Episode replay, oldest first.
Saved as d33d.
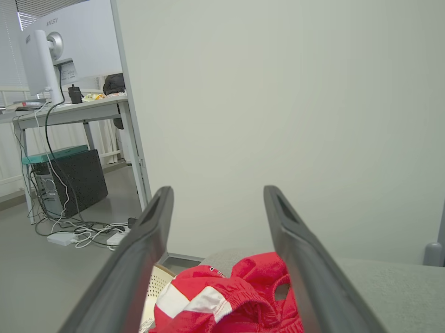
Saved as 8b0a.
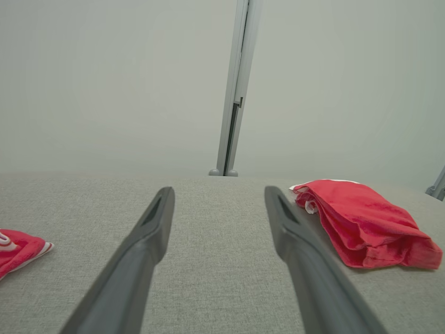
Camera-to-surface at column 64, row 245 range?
260 millimeters.
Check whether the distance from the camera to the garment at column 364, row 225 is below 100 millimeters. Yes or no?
No.
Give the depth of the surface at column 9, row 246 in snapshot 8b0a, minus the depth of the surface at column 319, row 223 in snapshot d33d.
-525 millimeters.
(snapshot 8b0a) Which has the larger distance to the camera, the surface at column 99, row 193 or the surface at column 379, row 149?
The surface at column 379, row 149.
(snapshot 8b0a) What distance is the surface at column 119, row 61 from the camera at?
667 millimeters.
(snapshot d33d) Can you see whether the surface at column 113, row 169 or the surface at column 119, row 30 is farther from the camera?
The surface at column 113, row 169.
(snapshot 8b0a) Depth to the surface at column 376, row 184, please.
587 millimeters.
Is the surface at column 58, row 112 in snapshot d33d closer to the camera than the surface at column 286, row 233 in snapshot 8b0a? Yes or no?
No.
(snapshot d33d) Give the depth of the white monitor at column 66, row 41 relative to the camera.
1201 millimeters.
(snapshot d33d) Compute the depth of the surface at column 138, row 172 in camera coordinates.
1004 millimeters.
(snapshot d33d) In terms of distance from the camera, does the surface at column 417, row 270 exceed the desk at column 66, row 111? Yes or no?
No.
